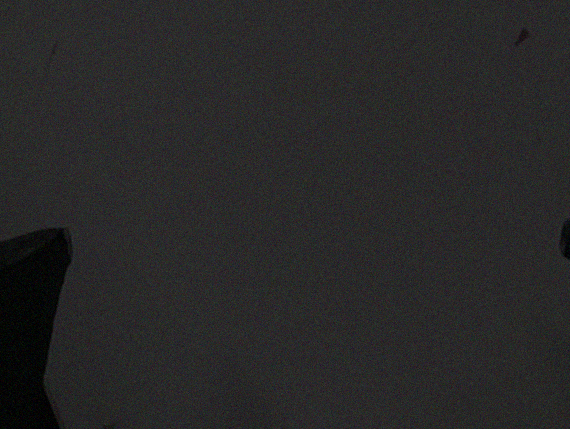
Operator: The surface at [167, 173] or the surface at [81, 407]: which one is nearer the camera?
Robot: The surface at [81, 407].
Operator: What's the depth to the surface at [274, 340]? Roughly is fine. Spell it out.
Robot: Eighteen centimetres.
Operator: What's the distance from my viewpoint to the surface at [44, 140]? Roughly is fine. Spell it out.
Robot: Twenty-three centimetres.
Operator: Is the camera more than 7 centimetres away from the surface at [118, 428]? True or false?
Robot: True.
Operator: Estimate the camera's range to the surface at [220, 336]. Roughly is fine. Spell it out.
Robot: Eighteen centimetres.
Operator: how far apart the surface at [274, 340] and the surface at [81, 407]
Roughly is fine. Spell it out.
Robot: Five centimetres.
